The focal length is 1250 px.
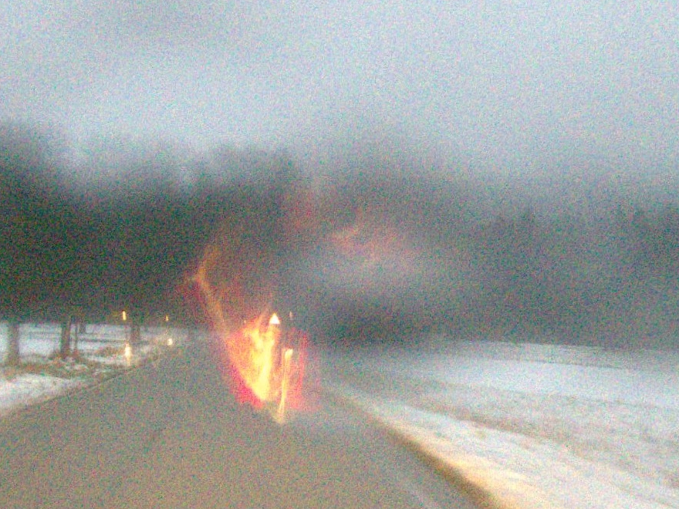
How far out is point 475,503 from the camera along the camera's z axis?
1130cm

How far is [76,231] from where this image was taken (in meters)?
42.6

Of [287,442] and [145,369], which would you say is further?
[145,369]

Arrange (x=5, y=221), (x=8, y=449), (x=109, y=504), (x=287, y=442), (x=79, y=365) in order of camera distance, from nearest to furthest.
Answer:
(x=109, y=504) → (x=8, y=449) → (x=287, y=442) → (x=5, y=221) → (x=79, y=365)

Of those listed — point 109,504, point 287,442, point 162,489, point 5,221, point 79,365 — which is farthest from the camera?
point 79,365

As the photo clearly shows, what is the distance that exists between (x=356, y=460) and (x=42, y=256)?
2775cm

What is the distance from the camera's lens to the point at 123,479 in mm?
12654

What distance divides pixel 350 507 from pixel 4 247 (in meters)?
33.3

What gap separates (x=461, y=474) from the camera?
13.5 meters

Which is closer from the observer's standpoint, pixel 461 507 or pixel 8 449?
pixel 461 507

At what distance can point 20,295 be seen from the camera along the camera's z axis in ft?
138

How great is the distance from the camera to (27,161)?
39.8 meters

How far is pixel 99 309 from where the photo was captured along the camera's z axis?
50735 millimetres

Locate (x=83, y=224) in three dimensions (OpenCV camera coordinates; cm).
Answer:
(-893, -103, 4319)

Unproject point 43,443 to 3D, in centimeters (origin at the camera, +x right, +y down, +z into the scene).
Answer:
(-396, 242, 1641)

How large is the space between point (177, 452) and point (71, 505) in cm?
475

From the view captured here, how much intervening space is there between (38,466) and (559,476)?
6.23 m

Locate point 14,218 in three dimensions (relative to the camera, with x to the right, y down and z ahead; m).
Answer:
(-11.12, -1.19, 42.12)

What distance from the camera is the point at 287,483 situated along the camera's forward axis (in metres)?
12.5

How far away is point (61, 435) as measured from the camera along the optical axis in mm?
18162

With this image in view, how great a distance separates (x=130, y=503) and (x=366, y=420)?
1039 centimetres

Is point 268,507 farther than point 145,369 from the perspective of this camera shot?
No

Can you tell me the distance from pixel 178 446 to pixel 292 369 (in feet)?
120
